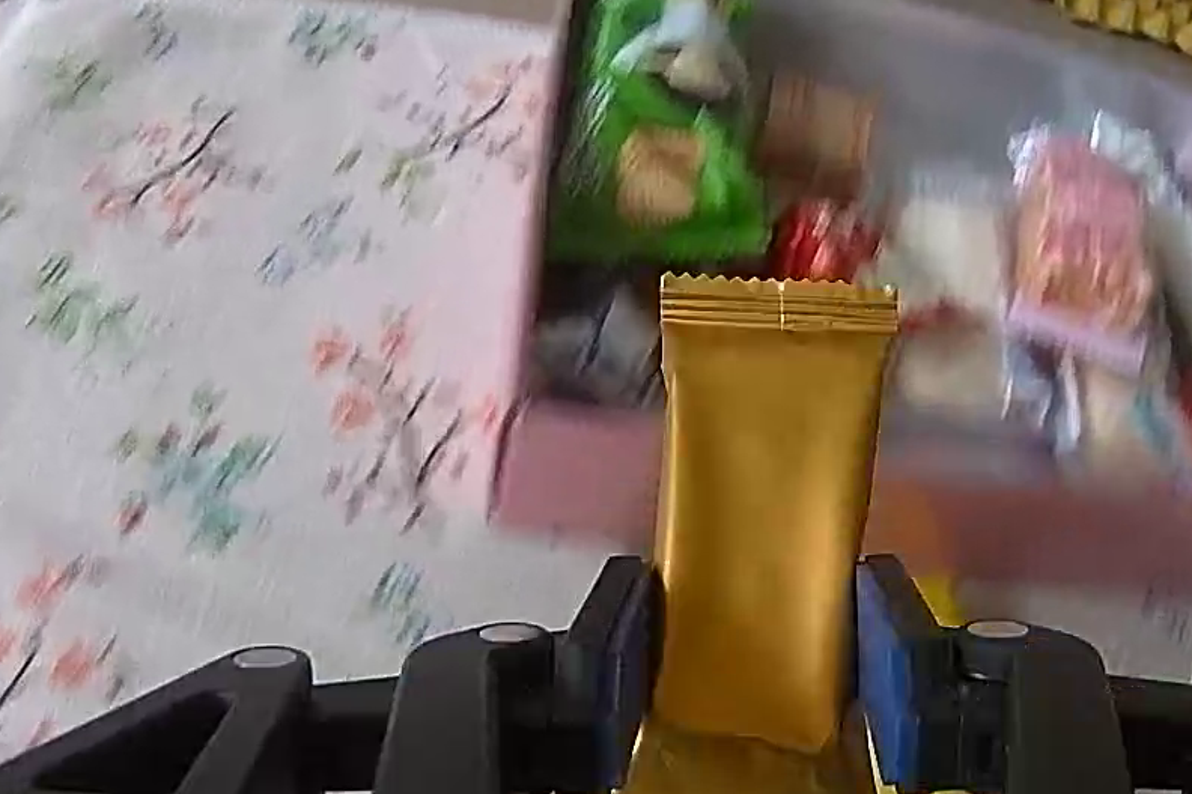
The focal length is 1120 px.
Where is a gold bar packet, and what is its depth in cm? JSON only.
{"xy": [772, 370], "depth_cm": 15.4}
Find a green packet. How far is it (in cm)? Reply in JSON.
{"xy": [655, 167], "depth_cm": 28.0}
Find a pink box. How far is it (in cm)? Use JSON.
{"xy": [956, 86], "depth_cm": 38.6}
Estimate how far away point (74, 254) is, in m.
0.25
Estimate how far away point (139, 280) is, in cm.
25.5
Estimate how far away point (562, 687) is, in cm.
10.7
